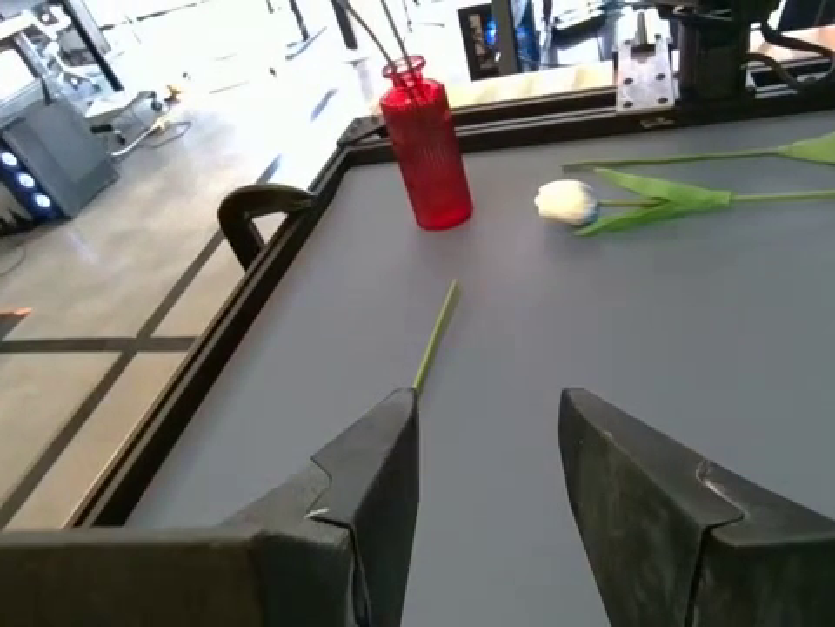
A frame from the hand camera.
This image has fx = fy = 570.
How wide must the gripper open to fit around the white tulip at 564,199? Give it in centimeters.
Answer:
It measures about 4.5cm.
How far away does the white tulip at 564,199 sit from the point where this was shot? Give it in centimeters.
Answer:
Maybe 42.8cm.
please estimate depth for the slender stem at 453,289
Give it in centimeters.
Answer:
The camera is 42.1cm from the slender stem at 453,289.
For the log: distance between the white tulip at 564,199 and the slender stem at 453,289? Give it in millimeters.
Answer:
Somewhere around 110mm.
